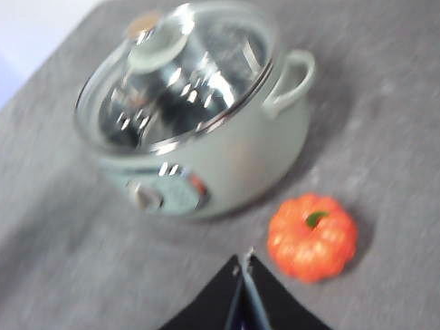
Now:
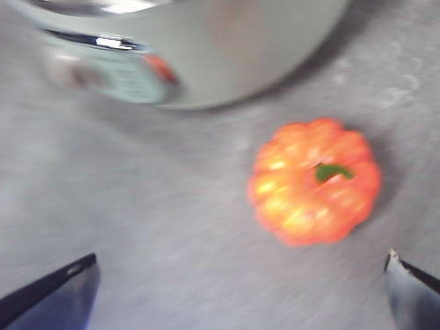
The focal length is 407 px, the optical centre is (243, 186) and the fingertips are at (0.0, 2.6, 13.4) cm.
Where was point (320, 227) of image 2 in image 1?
[319, 256]
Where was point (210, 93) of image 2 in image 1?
[228, 197]
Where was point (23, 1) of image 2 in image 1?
[110, 157]
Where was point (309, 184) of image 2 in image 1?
[305, 231]
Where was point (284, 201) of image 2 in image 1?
[292, 245]
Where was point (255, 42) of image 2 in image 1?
[252, 157]
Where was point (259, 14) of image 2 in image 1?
[252, 141]
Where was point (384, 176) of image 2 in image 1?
[360, 230]
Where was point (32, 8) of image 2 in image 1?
[116, 161]
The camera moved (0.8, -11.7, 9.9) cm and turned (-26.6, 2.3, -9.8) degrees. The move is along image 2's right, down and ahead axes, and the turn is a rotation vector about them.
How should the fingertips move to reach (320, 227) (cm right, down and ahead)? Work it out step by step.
Same point in image 1: (319, 256)
Lens distortion: small
Without the rotation = (319, 256) rotated by (26.6, -2.3, 9.8) degrees = (307, 75)
Shift in y = 75 - 227 = -152 px
Pixels from centre = 75 - 186 = -111 px
Depth = (focal length * move down - pixels from centre * move ahead) / shift = (407 * (-11.7) - (-111) * 9.9) / (-152) = (-4761.9 - (-1098.9)) / (-152) = -3663 / (-152) = 24.1 cm
Right of the camera = (x - centre x) * depth / focal length = (320 - 243) * 24.1 / 407 = 4.6 cm
Down from the camera = (y - centre y) * depth / focal length = (227 - 186) * 24.1 / 407 = 2.4 cm
Offset = (right, down, depth) - fingertips = (4.6, 2.4, 24.1) - (0.0, 2.6, 13.4) = (4.6, -0.2, 10.7) cm
Would closing now pinch that exact spot? no
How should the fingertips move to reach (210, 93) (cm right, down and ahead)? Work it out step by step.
Same point in image 1: (228, 197)
Lens distortion: small
Without the rotation = (228, 197) rotated by (26.6, -2.3, 9.8) degrees = (225, -8)
Shift in y = -8 - 93 = -101 px
Pixels from centre = -8 - 186 = -194 px
Depth = (focal length * move down - pixels from centre * move ahead) / shift = (407 * (-11.7) - (-194) * 9.9) / (-101) = (-4761.9 - (-1920.6)) / (-101) = -2841.3 / (-101) = 28.1 cm
Right of the camera = (x - centre x) * depth / focal length = (210 - 243) * 28.1 / 407 = -2.3 cm
Down from the camera = (y - centre y) * depth / focal length = (93 - 186) * 28.1 / 407 = -6.4 cm
Offset = (right, down, depth) - fingertips = (-2.3, -6.4, 28.1) - (0.0, 2.6, 13.4) = (-2.3, -9.0, 14.7) cm
Would closing now pinch that exact spot? no
